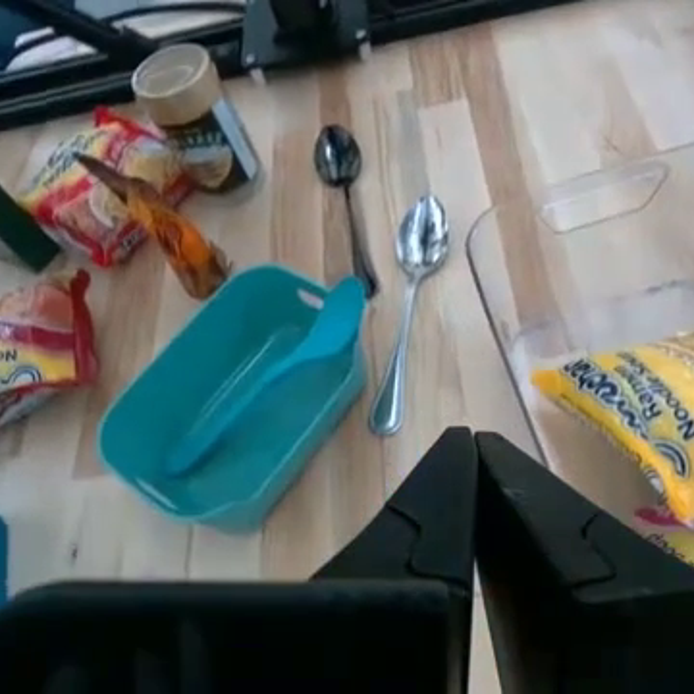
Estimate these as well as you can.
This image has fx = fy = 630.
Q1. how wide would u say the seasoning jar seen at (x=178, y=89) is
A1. 2.0 in

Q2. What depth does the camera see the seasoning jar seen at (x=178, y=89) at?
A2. 17.0 in

